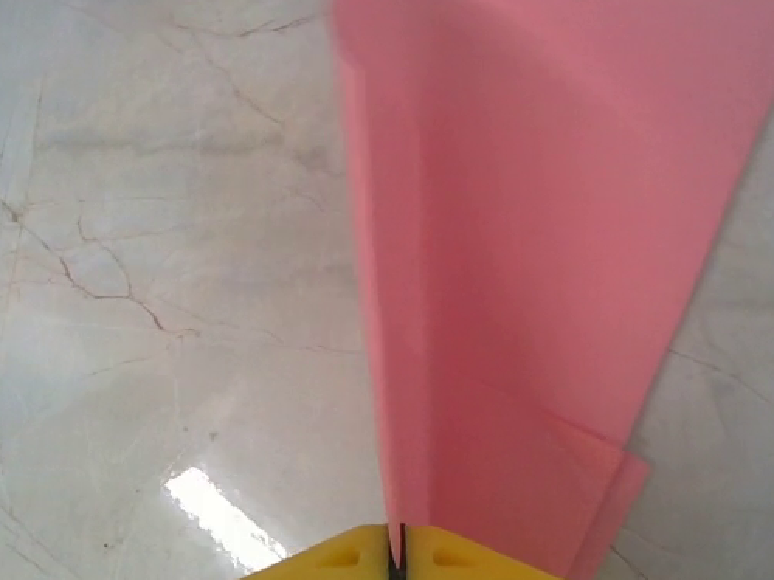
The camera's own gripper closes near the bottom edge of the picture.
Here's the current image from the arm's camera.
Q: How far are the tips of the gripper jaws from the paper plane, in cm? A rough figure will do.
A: The distance from the fingertips to the paper plane is 6 cm.
